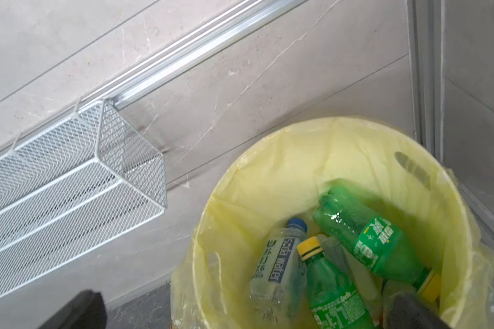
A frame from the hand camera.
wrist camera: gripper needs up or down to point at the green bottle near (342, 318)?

down

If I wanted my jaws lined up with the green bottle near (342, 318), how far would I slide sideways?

11.1 centimetres right

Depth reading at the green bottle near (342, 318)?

33.3 centimetres

